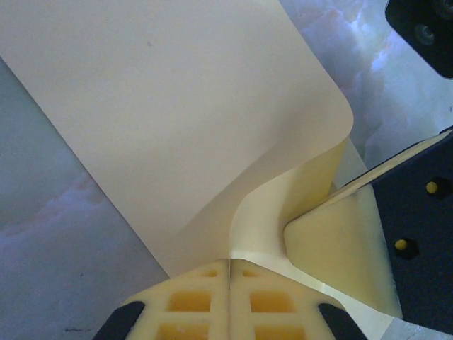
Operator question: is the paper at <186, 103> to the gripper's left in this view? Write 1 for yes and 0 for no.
1

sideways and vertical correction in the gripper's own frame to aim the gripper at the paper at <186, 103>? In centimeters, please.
1.6 to the left, then 4.6 up

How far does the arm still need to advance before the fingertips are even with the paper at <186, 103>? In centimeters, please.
2.7

